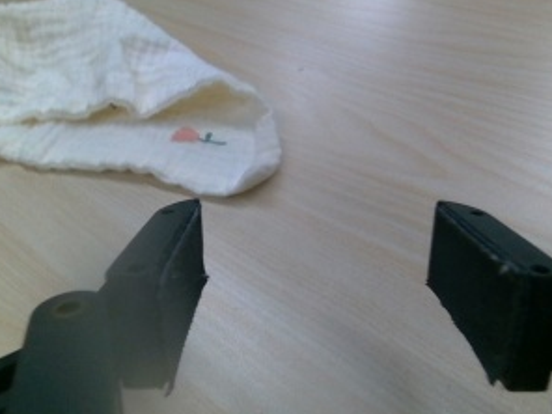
Question: i need the depth for the spot at pixel column 416, row 109
Tell me briefly.
Answer: Depth: 21.3 cm.

Question: How far apart are the spot at pixel column 368, row 396 and the spot at pixel column 250, row 90 in real space, point to point? Tell me briefly.
Answer: Around 14.8 cm.

Question: What's the z-distance of the spot at pixel column 250, row 90 from the camera? Tell me briefly.
Answer: Close to 20.5 cm.

Question: Along the viewing direction, how far away is the spot at pixel column 368, row 396? Tell me briefly.
Answer: About 12.3 cm.

Question: In this picture, how far from the camera is the spot at pixel column 189, row 32? Tell me briefly.
Answer: Somewhere near 28.6 cm.

